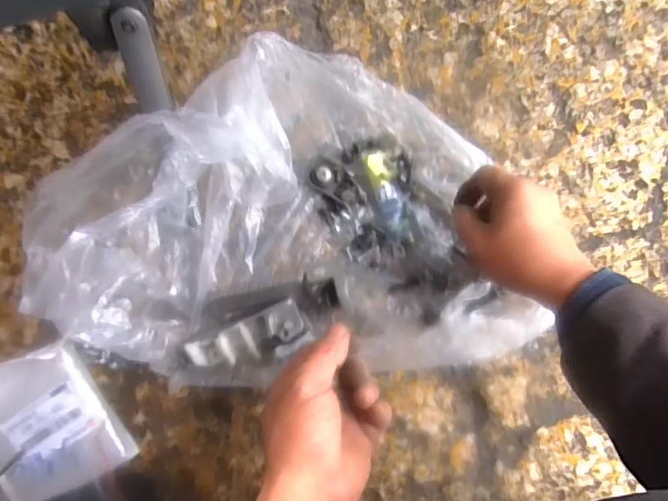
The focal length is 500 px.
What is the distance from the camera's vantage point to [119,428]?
49.1cm

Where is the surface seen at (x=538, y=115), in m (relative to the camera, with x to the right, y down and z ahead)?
(0.195, -0.128, 0.469)

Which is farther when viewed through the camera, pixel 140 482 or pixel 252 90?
pixel 140 482

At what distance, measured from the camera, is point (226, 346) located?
17.96 inches

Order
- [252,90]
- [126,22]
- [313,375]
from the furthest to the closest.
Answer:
[252,90]
[126,22]
[313,375]

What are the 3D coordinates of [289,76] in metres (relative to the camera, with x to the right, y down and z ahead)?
(-0.037, -0.149, 0.434)

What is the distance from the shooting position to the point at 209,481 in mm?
486

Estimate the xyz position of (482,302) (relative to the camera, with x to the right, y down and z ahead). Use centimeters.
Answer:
(13.8, 4.8, 46.0)

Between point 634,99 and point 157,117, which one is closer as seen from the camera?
point 157,117

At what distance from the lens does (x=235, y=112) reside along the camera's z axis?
0.41 m

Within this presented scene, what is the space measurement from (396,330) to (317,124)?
208mm

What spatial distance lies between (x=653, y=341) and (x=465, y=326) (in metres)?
0.16

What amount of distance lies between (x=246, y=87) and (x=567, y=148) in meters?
0.30

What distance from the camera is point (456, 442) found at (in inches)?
18.52

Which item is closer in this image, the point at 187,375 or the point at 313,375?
the point at 313,375

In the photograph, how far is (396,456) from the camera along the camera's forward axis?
475mm

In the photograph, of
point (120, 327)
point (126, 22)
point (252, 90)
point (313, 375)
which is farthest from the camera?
point (120, 327)

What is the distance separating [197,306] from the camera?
484 mm

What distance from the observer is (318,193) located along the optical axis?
1.575 feet

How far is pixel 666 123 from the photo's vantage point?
1.505ft

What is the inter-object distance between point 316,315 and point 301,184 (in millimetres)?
125

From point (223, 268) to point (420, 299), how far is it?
19.2cm

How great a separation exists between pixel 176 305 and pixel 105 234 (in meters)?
0.09
